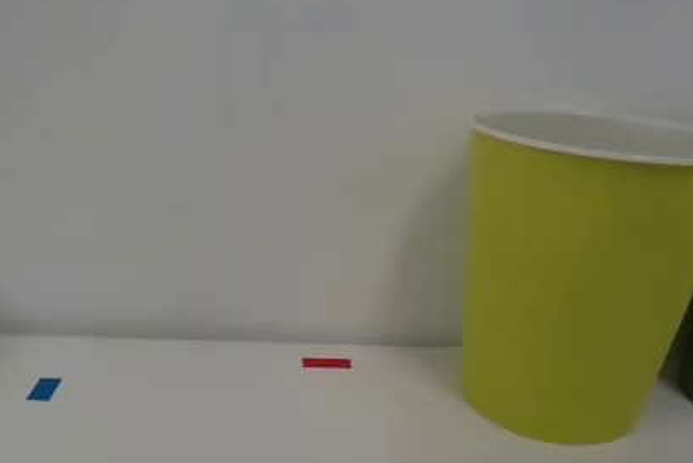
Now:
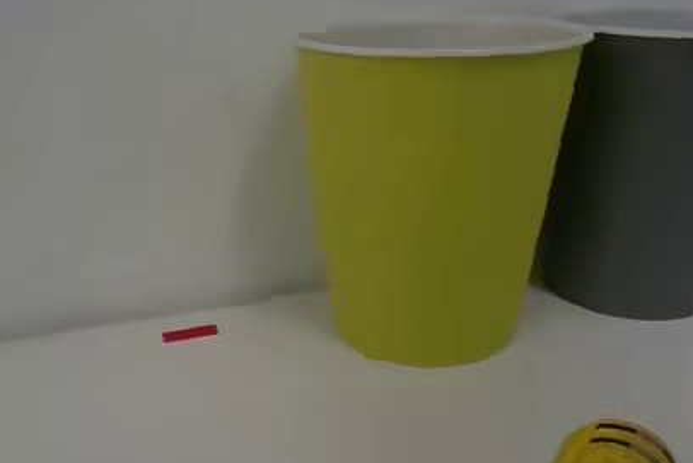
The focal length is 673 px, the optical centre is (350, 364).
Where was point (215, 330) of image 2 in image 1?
[349, 365]
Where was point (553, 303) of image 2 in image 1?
[684, 406]
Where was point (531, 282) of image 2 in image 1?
[663, 382]
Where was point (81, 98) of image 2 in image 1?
[280, 146]
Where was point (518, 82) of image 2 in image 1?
[673, 191]
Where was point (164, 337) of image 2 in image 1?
[303, 362]
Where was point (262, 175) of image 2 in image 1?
[421, 235]
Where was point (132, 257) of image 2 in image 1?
[293, 287]
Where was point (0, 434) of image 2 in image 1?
[153, 416]
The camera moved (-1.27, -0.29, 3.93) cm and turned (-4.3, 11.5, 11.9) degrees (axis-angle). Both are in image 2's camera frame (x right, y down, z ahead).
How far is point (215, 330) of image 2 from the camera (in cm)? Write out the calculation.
Match in image 1: (349, 365)
Lens distortion: small
With the camera's turn undone = (349, 365) rotated by (4.3, -11.5, -11.9) degrees = (208, 329)
Shift in x = 208 - 215 = -7 px, too small to triangulate
Estimated depth ~ 58.1 cm
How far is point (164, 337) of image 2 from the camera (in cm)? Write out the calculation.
Match in image 1: (303, 362)
Lens distortion: small
With the camera's turn undone = (303, 362) rotated by (4.3, -11.5, -11.9) degrees = (159, 335)
Shift in x = 159 - 164 = -5 px, too small to triangulate
Estimated depth ~ 57.5 cm
